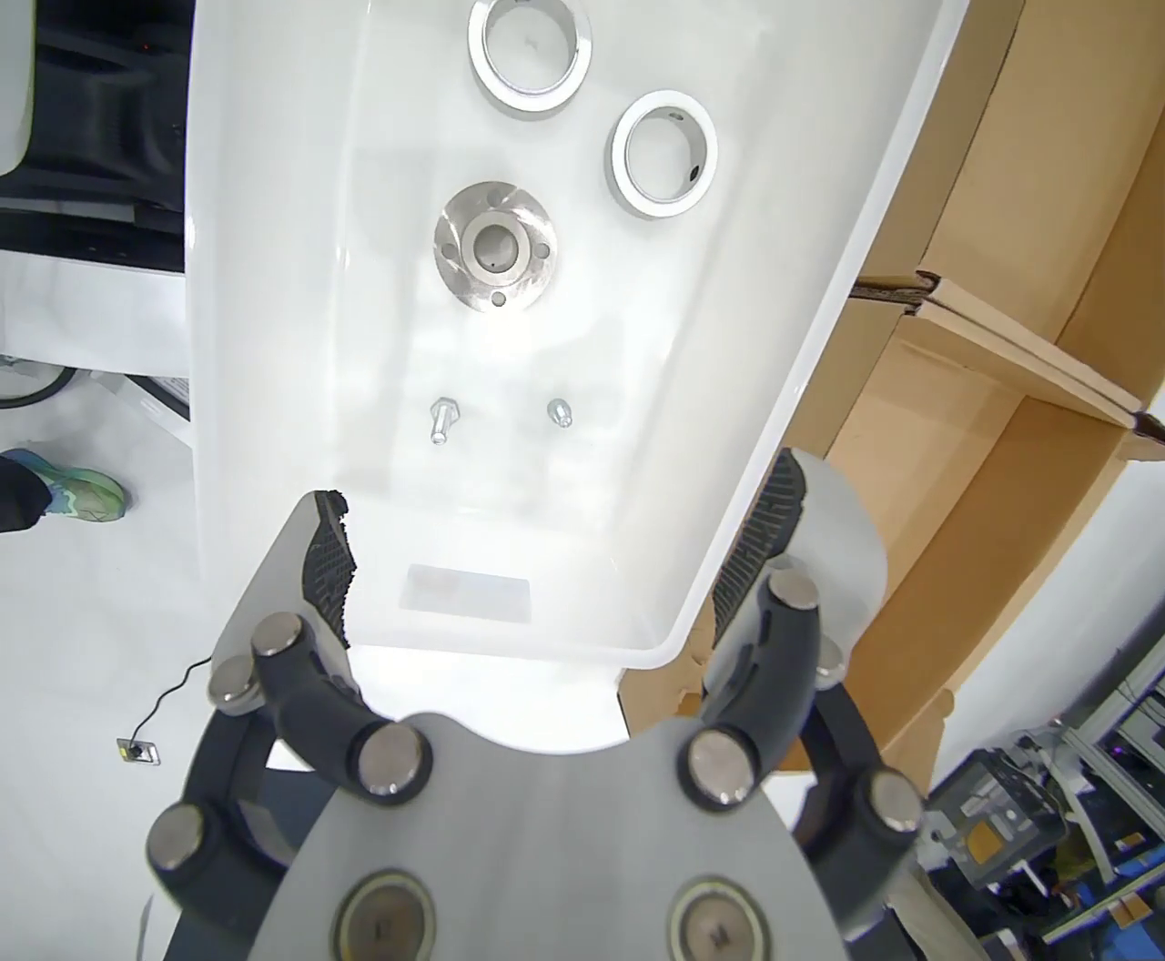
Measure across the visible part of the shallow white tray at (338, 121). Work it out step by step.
True span ≈ 24.8 cm
Opposite edges: (575, 96), (575, 659)
Span in the image = 659 - 96 = 563 px
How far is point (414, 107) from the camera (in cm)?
17.8
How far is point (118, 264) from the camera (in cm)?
45.2
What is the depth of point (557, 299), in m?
0.220
